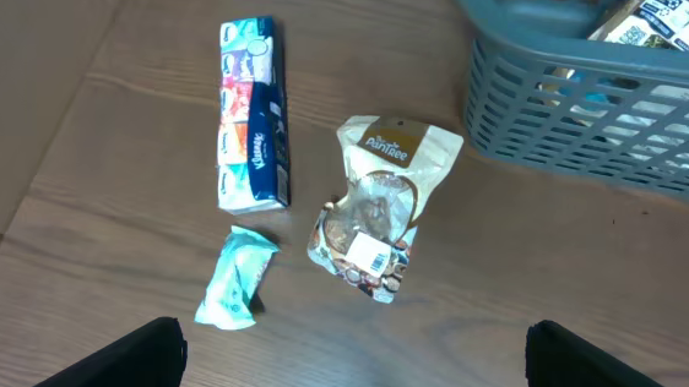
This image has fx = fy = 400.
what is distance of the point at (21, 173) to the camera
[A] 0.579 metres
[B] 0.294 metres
[A]
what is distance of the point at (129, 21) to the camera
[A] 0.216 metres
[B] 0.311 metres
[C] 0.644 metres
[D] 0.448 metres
[C]
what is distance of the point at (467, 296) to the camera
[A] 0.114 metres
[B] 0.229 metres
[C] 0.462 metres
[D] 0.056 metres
[C]
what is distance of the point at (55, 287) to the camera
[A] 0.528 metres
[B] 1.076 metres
[A]
